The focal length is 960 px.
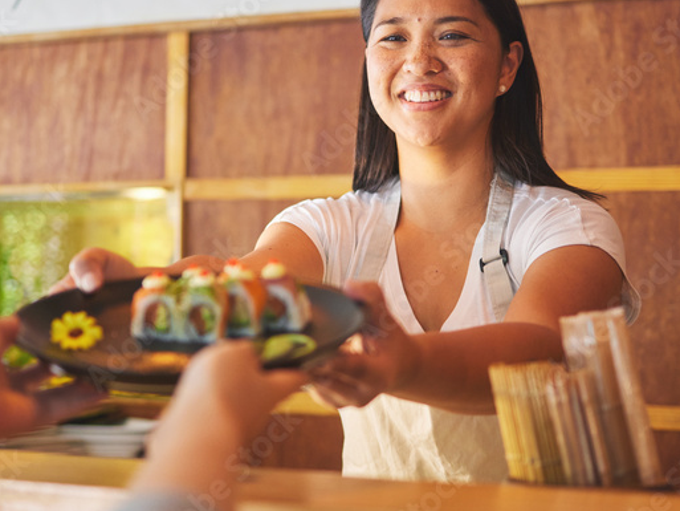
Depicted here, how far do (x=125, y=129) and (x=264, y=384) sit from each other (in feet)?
8.86

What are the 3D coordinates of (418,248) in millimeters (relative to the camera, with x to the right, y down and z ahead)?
(137, -11, 1694)

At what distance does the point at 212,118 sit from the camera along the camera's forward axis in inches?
126

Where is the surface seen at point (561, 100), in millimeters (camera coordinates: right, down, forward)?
(650, -454, 2888)

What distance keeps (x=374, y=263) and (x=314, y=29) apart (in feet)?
5.24

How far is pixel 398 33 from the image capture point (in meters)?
1.64

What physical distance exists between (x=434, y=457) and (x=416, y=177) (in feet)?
1.60

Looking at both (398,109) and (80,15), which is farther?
(80,15)

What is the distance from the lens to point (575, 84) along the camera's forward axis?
288cm

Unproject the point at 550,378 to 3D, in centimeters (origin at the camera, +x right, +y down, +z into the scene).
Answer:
(20, 12, 92)

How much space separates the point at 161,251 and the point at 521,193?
73.6 inches

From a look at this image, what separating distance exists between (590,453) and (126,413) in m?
0.74

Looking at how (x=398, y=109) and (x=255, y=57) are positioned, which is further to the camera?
(x=255, y=57)

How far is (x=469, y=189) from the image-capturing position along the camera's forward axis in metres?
1.68

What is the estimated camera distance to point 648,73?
9.26 ft

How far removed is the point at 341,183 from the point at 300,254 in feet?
4.58

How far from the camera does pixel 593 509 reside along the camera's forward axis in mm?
805

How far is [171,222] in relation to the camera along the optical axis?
3.23 metres

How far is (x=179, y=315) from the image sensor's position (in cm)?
103

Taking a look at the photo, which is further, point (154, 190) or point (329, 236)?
point (154, 190)

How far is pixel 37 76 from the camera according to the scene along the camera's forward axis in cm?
338
